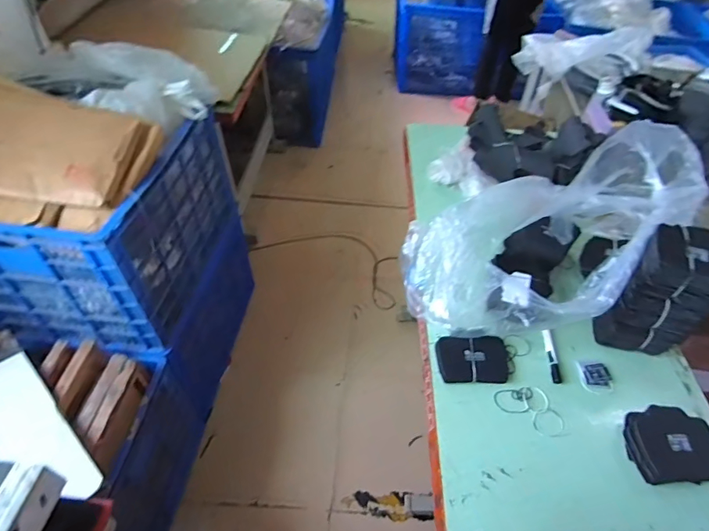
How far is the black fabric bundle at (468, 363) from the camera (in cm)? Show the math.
Edge pixels: (436, 359), (509, 359)
Real size across the view ≈ 13.9 cm
Size in pixels = 509 − 436 = 73 px
Focal length ≈ 440 px
Depth = focal length × real size ÷ size in pixels = 440 × 13.9 ÷ 73 = 83.8 cm
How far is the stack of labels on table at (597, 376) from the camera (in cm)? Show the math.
Edge pixels: (579, 376), (612, 377)
Real size across the view ≈ 6.3 cm
Size in pixels = √((612 − 579)² + (377 − 376)²) = 33 px
Depth = focal length × real size ÷ size in pixels = 440 × 6.3 ÷ 33 = 84.0 cm
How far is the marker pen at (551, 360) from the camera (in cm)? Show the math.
Edge pixels: (546, 329), (558, 384)
Real size across the view ≈ 11.0 cm
Size in pixels = √((558 − 546)² + (384 − 329)²) = 56 px
Depth = focal length × real size ÷ size in pixels = 440 × 11.0 ÷ 56 = 86.4 cm
